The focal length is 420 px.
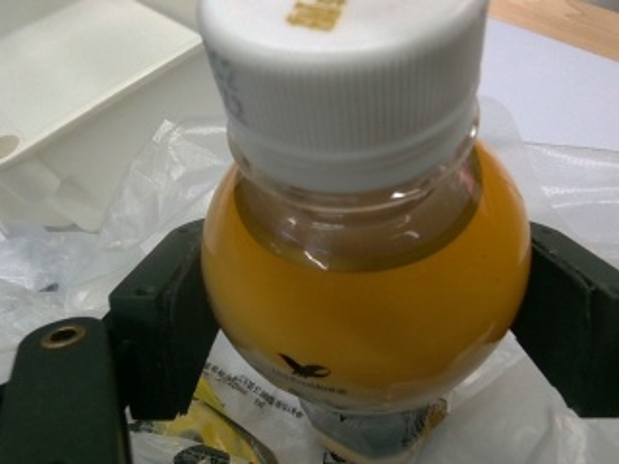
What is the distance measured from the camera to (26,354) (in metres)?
0.063

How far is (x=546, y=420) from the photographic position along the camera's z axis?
0.507 feet

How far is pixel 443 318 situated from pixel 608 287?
2.9 cm

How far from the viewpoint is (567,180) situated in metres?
0.219

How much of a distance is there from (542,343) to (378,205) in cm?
5.0

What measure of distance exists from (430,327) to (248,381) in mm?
139

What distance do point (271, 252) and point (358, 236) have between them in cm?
1.5

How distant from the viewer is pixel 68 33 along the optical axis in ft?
1.271

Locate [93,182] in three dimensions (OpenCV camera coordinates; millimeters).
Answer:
(-101, -23, 205)

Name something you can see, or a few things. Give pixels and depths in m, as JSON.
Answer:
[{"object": "bottle", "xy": [354, 281], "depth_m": 0.064}]

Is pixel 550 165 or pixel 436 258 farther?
pixel 550 165

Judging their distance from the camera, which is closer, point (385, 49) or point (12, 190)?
point (385, 49)

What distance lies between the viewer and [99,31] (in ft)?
1.262

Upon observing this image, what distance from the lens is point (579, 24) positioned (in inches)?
13.10

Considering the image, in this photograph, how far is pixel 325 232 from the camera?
0.063 meters

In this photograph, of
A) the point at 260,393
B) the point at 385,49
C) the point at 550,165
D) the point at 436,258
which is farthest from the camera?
the point at 550,165

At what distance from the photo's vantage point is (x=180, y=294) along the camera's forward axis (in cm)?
7.6

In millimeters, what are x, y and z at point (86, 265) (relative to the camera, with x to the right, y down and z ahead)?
(-109, 17, 214)
